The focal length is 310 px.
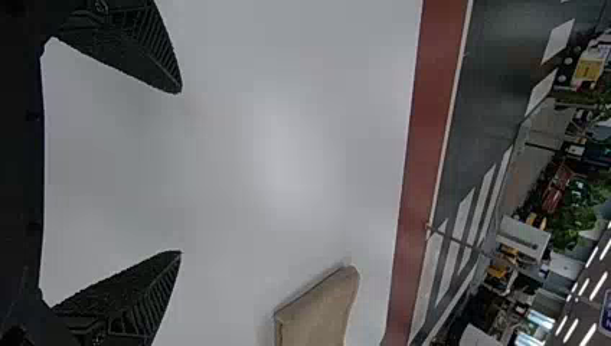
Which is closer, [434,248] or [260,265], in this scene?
[260,265]

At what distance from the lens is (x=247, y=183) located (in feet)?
1.10

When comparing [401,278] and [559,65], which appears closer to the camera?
[401,278]

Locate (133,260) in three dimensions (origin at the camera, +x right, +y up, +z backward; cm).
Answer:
(-15.0, -7.7, -27.0)

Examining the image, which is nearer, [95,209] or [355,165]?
[95,209]

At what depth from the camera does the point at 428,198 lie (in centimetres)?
324.7

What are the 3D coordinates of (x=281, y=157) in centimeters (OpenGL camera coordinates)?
(-2.8, 1.6, -36.1)

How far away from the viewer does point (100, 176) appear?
9.07 inches

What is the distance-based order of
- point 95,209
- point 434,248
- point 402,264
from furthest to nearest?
point 434,248, point 402,264, point 95,209

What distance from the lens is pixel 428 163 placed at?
2934 mm

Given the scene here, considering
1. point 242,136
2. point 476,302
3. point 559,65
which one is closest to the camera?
point 242,136

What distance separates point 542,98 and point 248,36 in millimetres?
7733

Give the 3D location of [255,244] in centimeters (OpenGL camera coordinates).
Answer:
(-6.0, -8.8, -37.6)

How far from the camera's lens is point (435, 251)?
4040mm

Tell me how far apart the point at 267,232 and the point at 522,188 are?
8889mm

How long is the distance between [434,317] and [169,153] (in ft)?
20.37

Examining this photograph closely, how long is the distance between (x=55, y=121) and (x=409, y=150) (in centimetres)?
254.5

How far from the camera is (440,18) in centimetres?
219.8

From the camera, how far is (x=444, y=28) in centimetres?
229.9

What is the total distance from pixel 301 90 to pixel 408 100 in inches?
10.20

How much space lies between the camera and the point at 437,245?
13.171ft

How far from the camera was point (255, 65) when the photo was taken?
0.30 m

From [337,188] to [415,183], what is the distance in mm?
2591
